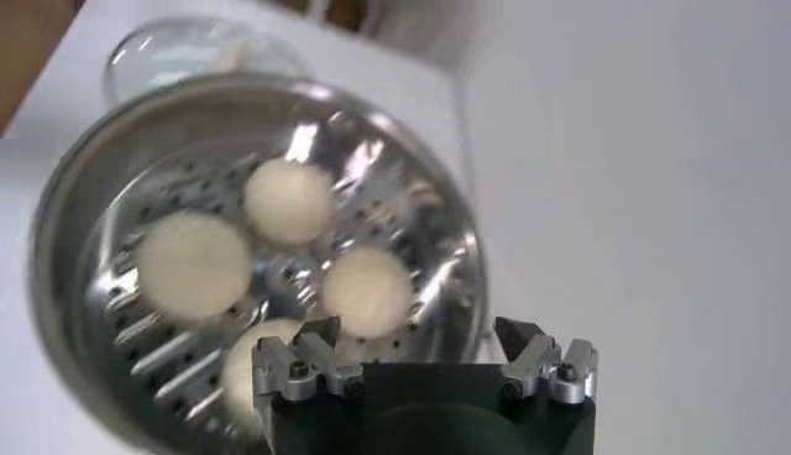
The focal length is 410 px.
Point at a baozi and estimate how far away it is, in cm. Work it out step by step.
Location: (288, 202)
Opposite edges: (245, 192), (331, 212)
Span in the image = √((331 − 245)² + (212 − 192)²) = 88 px
Actual span ≈ 7.2 cm
Distance from the camera = focal length × actual span ÷ span in the image = 410 × 7.2 ÷ 88 = 33.5 cm
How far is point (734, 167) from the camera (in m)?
0.323
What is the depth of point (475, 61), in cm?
77.3
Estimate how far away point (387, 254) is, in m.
0.335
